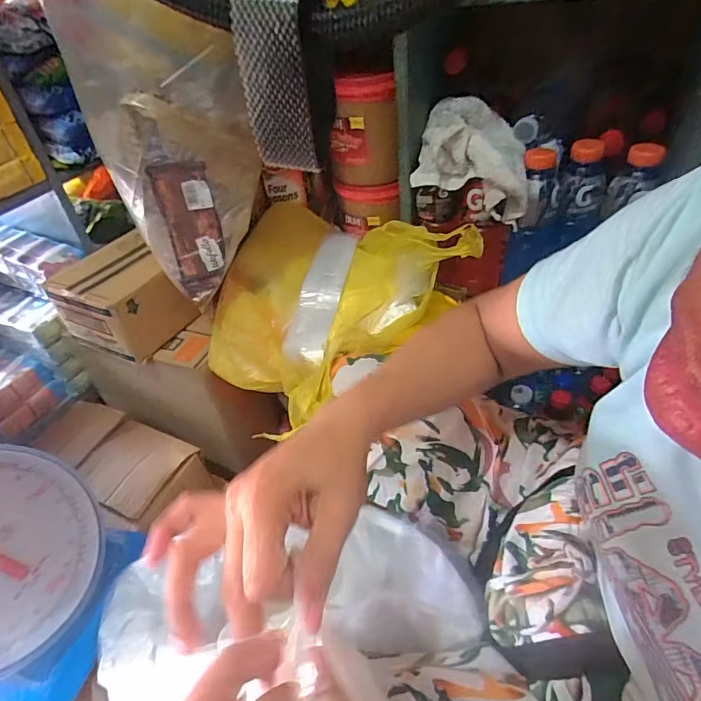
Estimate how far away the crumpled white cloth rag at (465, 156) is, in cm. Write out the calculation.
Edge pixels: (422, 138), (527, 179)
Physical size ≈ 15.3 cm
Apparent size = √((527 − 422)² + (179 − 138)²) = 113 px
Focal length ≈ 460 px
Distance from the camera = focal length × physical size / apparent size = 460 × 15.3 / 113 = 62.3 cm
